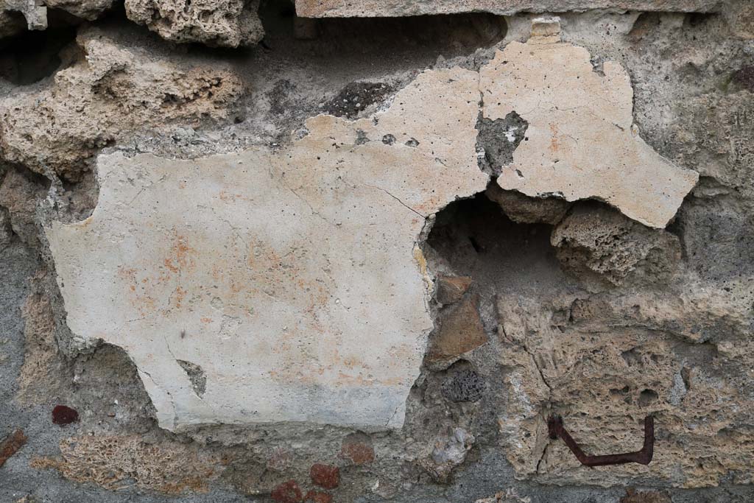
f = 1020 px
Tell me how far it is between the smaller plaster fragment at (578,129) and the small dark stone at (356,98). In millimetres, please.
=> 223 millimetres or so.
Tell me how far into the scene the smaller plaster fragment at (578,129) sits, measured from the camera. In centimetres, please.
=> It's 100.6 centimetres away.
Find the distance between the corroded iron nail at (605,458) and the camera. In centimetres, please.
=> 110.2 centimetres, roughly.
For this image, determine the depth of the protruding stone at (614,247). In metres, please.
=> Somewhere near 1.048 metres.
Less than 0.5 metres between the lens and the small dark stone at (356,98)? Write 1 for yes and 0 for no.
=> 0
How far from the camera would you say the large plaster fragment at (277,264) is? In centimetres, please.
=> Estimated at 105.3 centimetres.
